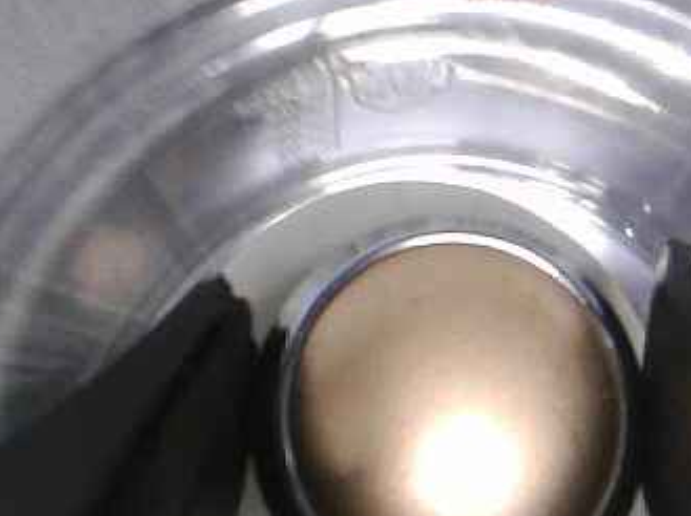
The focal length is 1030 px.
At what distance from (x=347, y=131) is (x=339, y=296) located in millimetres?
92

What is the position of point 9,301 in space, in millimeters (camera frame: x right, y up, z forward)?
(-62, -7, 206)

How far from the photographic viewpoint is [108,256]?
0.209 metres

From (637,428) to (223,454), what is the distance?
0.043 m

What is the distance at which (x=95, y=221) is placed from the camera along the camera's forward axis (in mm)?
207

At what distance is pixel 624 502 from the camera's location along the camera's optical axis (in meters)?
0.107

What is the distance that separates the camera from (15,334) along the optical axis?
0.207m

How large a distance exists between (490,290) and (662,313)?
0.061 ft

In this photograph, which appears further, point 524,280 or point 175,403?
point 524,280

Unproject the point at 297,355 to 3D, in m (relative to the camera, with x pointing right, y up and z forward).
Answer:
(-0.005, -0.010, 0.111)

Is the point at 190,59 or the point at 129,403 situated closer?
the point at 129,403

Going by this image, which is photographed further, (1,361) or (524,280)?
(1,361)

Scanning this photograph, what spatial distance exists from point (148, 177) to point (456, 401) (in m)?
0.115

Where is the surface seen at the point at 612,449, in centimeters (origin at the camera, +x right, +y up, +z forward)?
(2.7, -2.0, 10.6)

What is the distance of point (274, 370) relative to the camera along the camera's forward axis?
112mm

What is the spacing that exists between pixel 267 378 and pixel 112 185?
0.105 metres

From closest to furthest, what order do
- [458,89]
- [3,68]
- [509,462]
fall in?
1. [509,462]
2. [458,89]
3. [3,68]

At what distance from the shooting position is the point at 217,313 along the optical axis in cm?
10.6

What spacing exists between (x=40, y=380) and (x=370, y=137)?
78 mm

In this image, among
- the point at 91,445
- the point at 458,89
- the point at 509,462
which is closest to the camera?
the point at 91,445

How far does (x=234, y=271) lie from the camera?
0.139 m

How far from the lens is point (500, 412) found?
106 mm

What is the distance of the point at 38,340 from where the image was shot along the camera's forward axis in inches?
8.23
